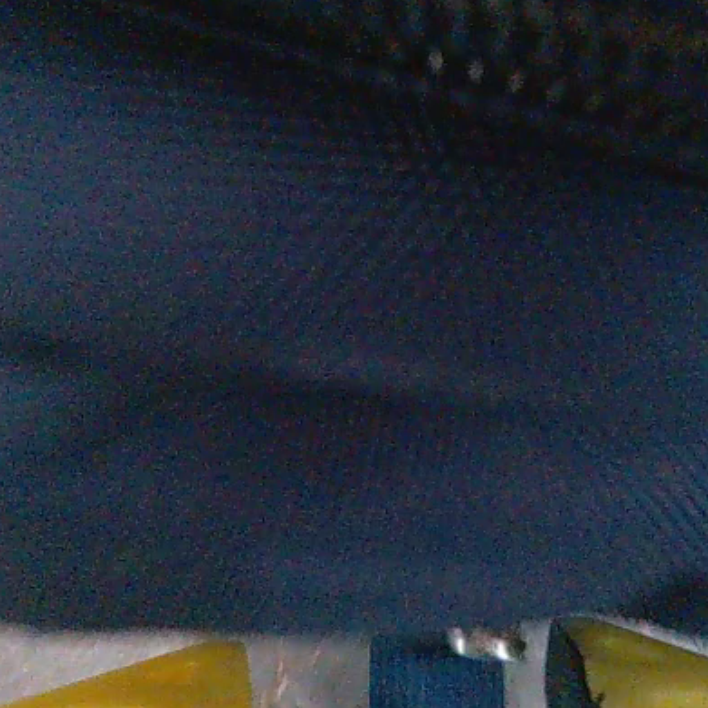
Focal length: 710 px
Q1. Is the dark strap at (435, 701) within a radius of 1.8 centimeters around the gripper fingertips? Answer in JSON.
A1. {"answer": false}

